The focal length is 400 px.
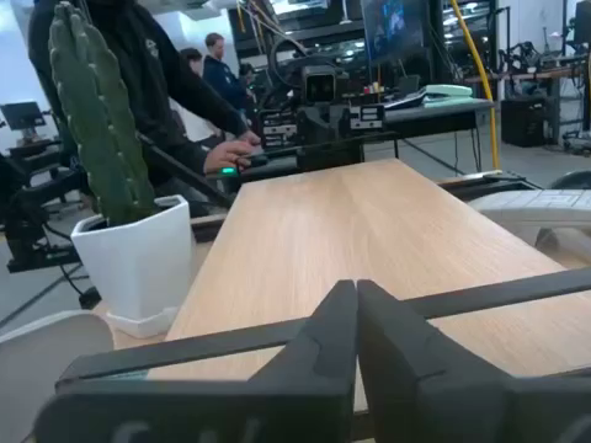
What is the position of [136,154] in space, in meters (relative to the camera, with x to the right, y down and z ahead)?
(-0.185, -0.078, 0.480)

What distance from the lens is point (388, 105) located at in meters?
1.157

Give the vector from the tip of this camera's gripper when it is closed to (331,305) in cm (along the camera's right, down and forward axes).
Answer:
(-1.0, -0.1, -2.1)

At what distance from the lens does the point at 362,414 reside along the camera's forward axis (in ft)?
0.427

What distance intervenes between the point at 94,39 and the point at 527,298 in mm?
467

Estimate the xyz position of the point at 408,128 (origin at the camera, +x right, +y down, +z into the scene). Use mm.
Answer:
(290, -239, 1015)

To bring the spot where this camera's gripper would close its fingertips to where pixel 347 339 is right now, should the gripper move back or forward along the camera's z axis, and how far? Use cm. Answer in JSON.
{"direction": "back", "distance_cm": 3.7}

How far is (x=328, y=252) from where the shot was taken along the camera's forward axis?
0.251m

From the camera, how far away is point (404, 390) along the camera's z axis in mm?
67

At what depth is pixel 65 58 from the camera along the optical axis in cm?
41.5

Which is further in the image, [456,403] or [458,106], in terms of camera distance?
[458,106]

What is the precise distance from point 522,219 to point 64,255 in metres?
0.831

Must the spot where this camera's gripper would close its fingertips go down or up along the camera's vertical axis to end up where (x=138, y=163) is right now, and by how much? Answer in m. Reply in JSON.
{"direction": "up", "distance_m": 0.088}

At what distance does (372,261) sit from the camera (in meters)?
0.227

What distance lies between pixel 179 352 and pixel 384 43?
1263 mm

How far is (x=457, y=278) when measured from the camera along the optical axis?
0.189 meters

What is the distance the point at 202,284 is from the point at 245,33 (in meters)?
5.372

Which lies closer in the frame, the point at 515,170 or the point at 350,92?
the point at 350,92

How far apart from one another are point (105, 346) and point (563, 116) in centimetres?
549.1

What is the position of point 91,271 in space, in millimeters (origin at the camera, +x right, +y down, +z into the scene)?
(-233, 57, 474)

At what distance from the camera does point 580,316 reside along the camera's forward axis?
150 millimetres

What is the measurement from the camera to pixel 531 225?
49.1cm

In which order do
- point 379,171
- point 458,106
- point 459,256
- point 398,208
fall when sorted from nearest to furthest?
point 459,256, point 398,208, point 379,171, point 458,106

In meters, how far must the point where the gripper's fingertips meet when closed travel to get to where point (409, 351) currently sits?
0.042

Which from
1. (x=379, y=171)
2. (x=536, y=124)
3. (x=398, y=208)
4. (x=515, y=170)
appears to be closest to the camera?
(x=398, y=208)

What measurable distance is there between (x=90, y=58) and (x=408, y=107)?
0.906 metres

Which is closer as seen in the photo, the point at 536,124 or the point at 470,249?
the point at 470,249
